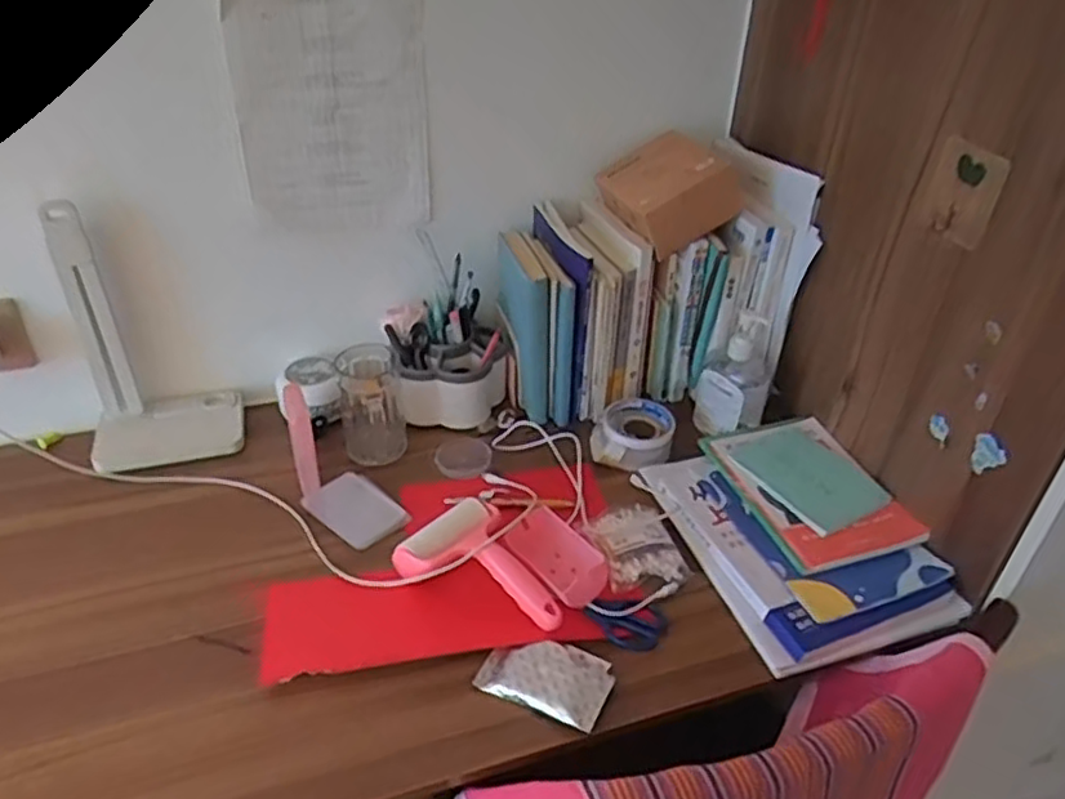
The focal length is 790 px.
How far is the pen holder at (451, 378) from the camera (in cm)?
103.2
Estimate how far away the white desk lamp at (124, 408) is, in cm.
91.0
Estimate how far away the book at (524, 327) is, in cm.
102.6
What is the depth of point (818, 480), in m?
0.890
